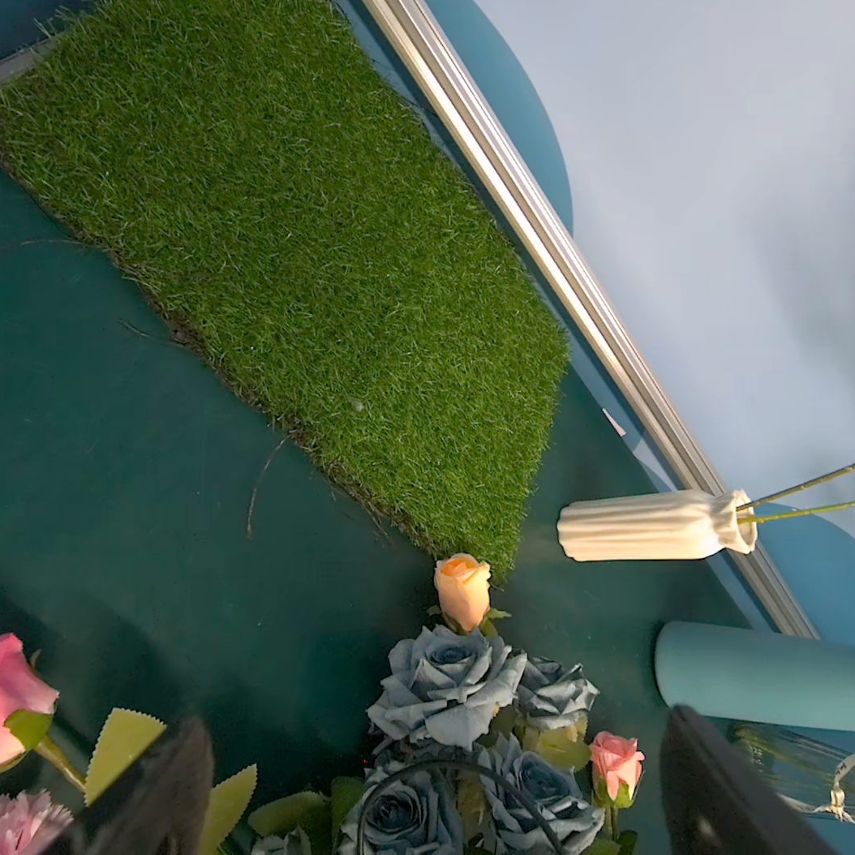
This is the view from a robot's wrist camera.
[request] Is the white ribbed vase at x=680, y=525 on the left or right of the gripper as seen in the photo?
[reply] right
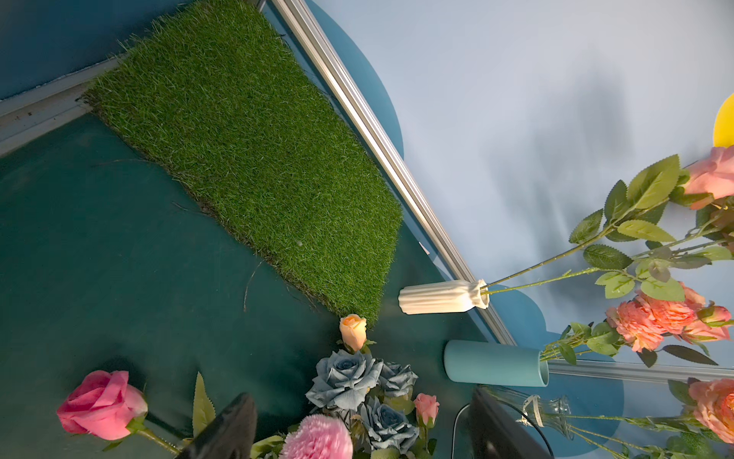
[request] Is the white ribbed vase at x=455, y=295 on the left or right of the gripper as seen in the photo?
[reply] right
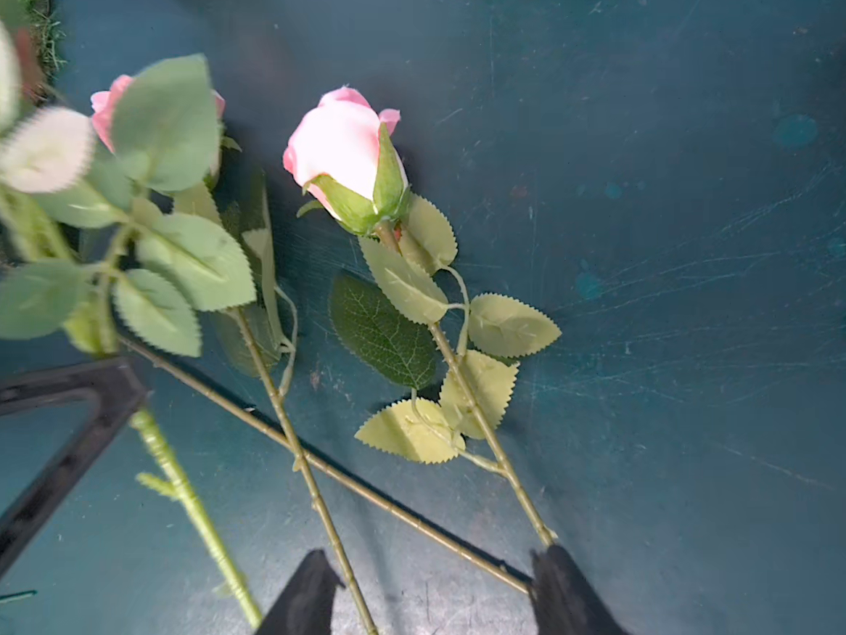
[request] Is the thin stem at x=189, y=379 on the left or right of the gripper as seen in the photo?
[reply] left
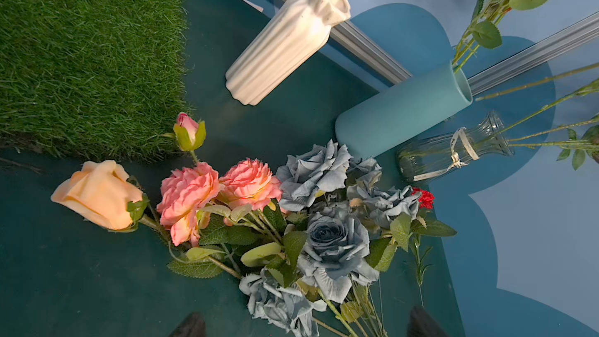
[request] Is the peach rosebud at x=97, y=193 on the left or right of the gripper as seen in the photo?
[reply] left
